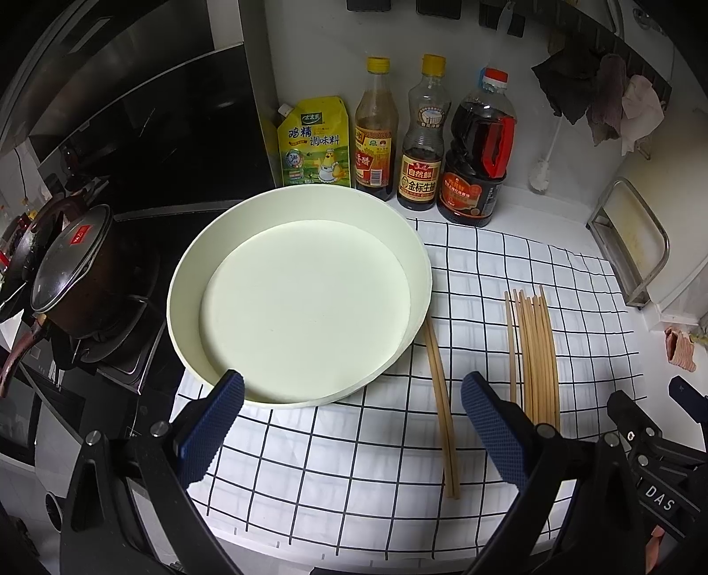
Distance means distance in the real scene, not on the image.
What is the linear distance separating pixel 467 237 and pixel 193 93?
48.3 centimetres

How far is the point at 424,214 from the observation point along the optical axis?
0.431 meters

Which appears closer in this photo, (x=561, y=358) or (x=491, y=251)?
(x=561, y=358)

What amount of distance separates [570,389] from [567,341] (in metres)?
0.072

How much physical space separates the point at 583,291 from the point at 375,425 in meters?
0.394

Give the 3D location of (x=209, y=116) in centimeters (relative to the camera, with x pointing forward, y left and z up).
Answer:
(30.9, 22.5, 28.2)

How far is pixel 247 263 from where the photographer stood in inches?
13.59

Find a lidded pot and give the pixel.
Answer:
[75, 274]

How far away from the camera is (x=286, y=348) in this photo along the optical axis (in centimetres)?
27.9

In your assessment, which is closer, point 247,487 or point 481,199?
point 247,487

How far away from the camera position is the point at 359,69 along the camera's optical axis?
309 mm

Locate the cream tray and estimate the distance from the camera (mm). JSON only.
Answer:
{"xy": [186, 265], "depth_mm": 286}

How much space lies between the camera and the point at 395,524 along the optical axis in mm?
193

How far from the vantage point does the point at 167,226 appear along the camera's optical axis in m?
0.453

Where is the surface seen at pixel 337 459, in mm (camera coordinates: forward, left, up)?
(235, 16, -161)

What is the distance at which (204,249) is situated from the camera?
314 mm

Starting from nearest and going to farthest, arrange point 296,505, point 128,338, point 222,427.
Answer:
point 222,427
point 296,505
point 128,338

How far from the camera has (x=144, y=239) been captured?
0.366m

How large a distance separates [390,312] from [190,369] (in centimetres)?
21.7
